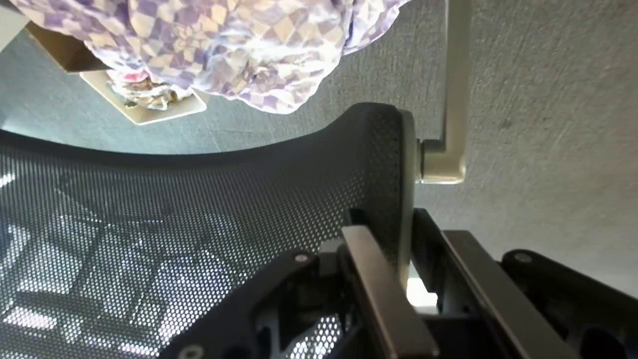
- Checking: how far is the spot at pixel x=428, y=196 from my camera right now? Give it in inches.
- 83.6 in
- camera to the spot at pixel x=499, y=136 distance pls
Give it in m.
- 1.666 m
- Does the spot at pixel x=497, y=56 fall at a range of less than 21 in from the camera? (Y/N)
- N
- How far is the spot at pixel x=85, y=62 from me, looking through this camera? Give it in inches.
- 47.8 in
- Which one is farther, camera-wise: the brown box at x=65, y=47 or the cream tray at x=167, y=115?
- The cream tray
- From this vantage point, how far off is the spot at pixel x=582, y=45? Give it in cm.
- 122.0 cm
